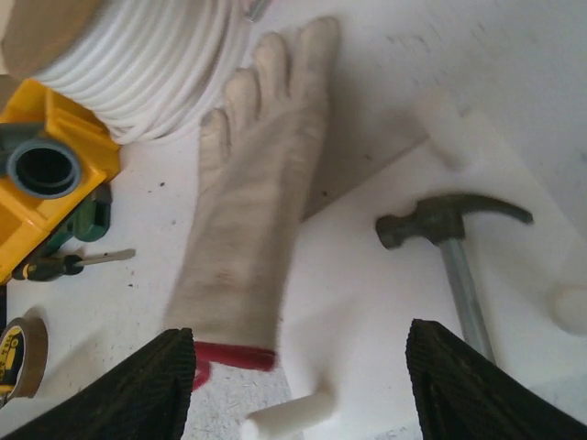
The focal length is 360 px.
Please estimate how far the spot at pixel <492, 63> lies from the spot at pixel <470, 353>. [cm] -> ~17.8 centimetres
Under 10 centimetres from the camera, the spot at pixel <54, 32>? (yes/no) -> no
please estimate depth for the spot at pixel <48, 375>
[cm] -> ~38.5 centimetres
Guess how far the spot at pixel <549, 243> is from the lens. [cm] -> ~14.8 centimetres
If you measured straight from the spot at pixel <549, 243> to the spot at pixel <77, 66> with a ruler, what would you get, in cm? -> ~32.2 centimetres
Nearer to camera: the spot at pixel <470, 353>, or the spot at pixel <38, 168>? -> the spot at pixel <470, 353>
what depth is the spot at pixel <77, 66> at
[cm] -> ~26.8 centimetres
